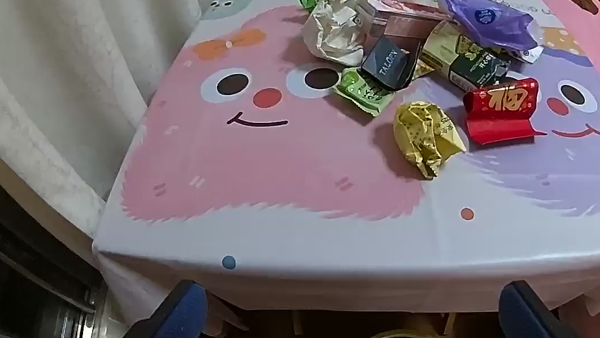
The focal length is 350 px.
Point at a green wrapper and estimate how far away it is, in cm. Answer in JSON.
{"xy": [364, 92], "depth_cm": 36.9}
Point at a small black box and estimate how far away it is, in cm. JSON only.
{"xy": [387, 68], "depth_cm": 37.4}
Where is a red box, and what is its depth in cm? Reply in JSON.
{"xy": [503, 105], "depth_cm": 34.0}
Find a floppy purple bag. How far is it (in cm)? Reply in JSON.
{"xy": [479, 19], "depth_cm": 36.5}
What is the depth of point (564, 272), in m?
0.283
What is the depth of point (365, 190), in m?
0.316
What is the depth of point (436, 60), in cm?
39.2
